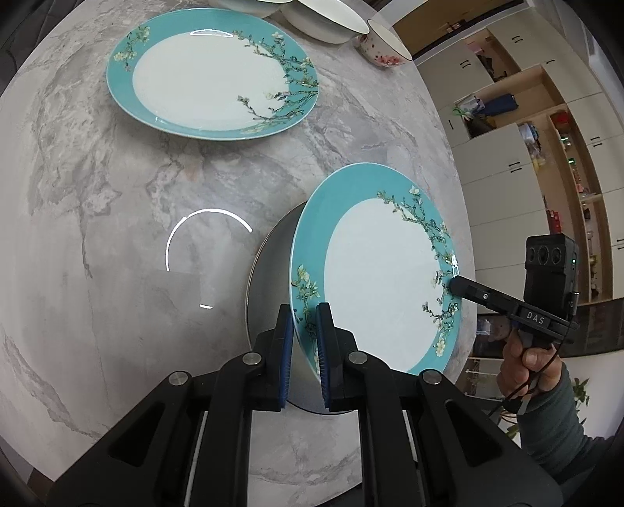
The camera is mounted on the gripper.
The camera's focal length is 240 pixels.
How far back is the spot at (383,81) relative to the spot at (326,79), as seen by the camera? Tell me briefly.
With the spot at (326,79) set to zero depth, the spot at (383,81) sits at 0.095 meters.

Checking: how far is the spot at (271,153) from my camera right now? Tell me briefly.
Relative to the camera, the spot at (271,153) sits at a depth of 0.228 meters.

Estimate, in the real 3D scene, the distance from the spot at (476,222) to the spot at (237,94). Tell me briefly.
The distance separating the spot at (476,222) and the spot at (237,94) is roughly 2.920 meters.

